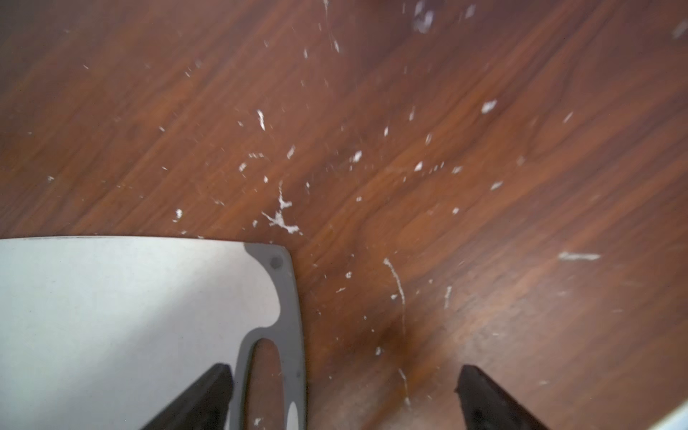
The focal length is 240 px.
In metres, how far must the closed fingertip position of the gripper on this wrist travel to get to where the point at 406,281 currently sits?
0.058

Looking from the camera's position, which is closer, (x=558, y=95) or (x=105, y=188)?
(x=558, y=95)

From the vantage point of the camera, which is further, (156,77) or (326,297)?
(156,77)

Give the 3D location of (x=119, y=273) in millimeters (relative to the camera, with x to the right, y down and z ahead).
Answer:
(-159, 29, 171)

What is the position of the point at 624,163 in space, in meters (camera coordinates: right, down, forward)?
(0.144, -0.032, 0.123)

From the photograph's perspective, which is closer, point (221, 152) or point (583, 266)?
point (583, 266)

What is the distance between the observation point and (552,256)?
124 millimetres

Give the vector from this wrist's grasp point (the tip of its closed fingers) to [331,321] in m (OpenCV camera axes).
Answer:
(-0.007, 0.001, 0.047)

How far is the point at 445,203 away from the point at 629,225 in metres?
0.088

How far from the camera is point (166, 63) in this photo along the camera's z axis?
182mm

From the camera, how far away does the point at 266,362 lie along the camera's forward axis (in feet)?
0.481

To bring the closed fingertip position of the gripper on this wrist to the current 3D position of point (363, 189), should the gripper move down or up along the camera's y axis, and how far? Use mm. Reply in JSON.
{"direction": "up", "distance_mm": 73}

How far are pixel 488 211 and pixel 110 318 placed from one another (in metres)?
0.255

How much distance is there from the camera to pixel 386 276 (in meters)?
0.138

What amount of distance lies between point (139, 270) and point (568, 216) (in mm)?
264

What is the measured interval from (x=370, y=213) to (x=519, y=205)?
3.12 inches

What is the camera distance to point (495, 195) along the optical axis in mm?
131

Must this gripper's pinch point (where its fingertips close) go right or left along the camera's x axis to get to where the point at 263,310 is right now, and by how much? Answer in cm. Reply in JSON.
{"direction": "left", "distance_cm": 4.9}

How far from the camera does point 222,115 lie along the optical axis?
16.9 cm

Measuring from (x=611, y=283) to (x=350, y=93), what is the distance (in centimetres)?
17.0

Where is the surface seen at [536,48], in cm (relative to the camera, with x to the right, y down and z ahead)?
(10.8, -9.5, 13.5)

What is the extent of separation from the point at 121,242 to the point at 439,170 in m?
0.220

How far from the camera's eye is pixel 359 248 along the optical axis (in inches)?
5.60

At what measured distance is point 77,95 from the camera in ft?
0.641

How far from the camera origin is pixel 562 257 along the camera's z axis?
0.123m
